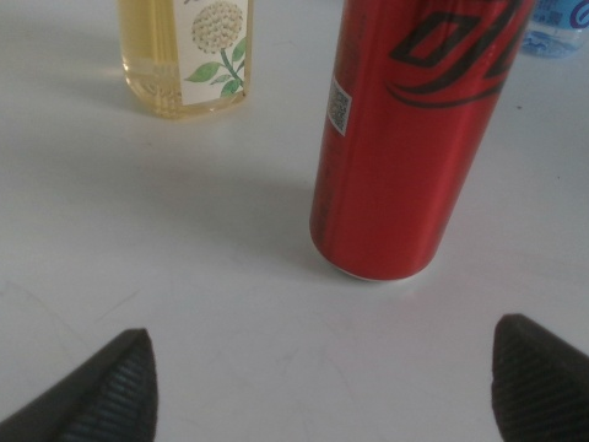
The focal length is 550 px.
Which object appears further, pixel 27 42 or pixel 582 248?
pixel 27 42

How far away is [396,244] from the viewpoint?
0.22 metres

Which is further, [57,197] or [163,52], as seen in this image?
[163,52]

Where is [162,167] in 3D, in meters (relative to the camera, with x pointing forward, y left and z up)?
(0.280, 0.066, 0.027)

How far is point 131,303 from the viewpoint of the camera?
217 millimetres

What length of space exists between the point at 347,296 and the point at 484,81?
0.10m

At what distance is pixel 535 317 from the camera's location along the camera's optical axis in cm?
22.7

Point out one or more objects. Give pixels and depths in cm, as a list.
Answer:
- tea bottle (187,62): 28.9 cm
- can (414,135): 18.2 cm

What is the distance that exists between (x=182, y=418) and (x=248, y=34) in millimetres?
207

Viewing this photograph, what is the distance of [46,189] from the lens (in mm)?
261

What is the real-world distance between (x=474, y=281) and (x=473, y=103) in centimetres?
9.4

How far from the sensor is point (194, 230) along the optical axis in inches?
9.80

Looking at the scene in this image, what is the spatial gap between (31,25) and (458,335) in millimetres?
337

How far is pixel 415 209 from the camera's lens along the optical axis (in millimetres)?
205

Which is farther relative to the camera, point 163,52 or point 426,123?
point 163,52

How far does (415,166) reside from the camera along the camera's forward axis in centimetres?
19.1

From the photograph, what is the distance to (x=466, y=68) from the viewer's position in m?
0.16

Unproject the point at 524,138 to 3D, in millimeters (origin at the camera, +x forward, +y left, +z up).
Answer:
(324, -135, 49)
